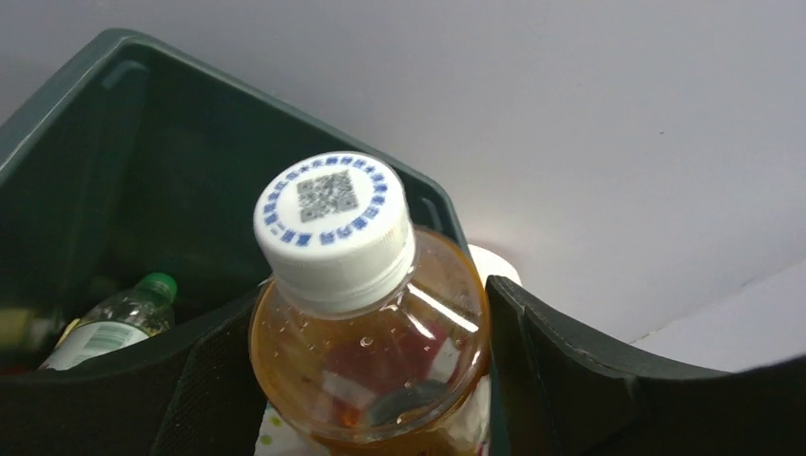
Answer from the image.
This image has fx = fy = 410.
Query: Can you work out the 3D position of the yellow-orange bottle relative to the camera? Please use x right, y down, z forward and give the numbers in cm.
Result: (-0.9, 2.3, 9.9)
